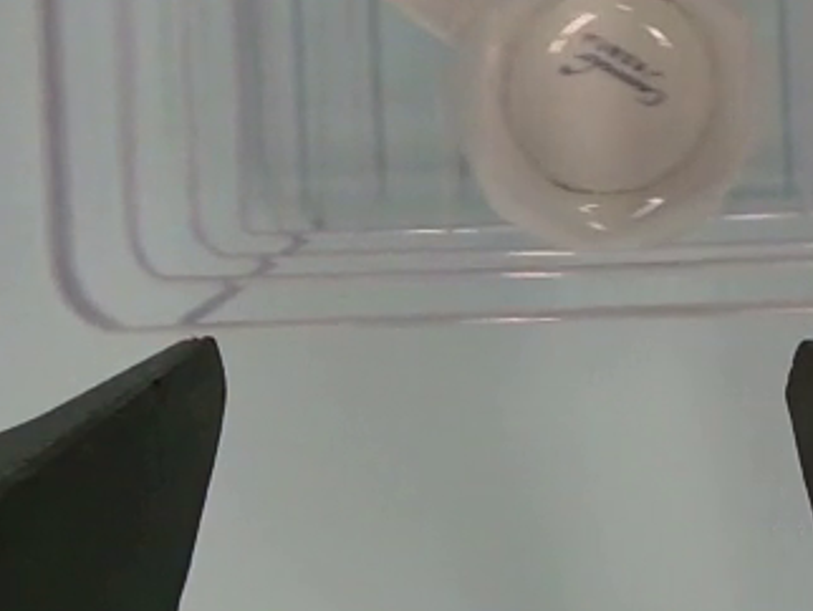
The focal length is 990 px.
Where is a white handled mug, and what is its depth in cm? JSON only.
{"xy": [609, 74], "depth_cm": 21.2}
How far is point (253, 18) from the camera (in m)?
0.354
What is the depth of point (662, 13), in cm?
21.1
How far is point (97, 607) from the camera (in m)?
0.106
